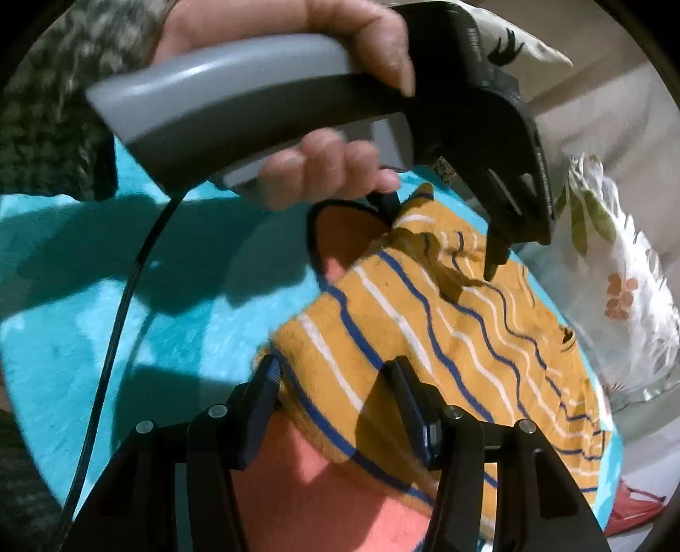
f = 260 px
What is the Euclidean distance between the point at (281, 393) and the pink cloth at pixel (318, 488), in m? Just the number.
0.054

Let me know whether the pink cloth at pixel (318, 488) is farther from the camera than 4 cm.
Yes

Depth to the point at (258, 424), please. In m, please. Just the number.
0.076

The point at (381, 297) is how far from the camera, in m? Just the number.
0.134

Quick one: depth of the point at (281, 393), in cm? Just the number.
11.4

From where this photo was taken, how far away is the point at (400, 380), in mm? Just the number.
96

